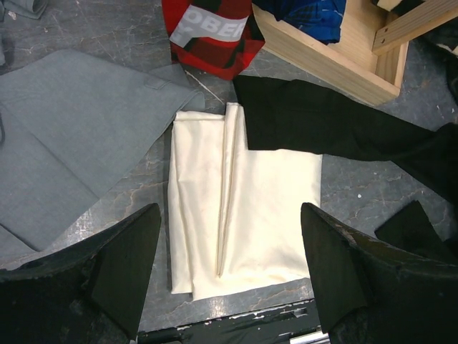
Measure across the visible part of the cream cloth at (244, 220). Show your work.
Physical size ≈ 21.3 cm
Opposite edges: (244, 130), (244, 290)
Apparent size = 290 − 130 = 160 px
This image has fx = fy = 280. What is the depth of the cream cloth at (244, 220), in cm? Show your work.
Distance = focal length × physical size / apparent size = 280 × 21.3 / 160 = 37.3 cm
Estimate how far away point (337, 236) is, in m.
0.097
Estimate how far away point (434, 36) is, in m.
0.527
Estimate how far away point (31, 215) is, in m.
0.300
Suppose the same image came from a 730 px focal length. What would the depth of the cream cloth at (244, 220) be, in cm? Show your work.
Distance = focal length × physical size / apparent size = 730 × 21.3 / 160 = 97.2 cm
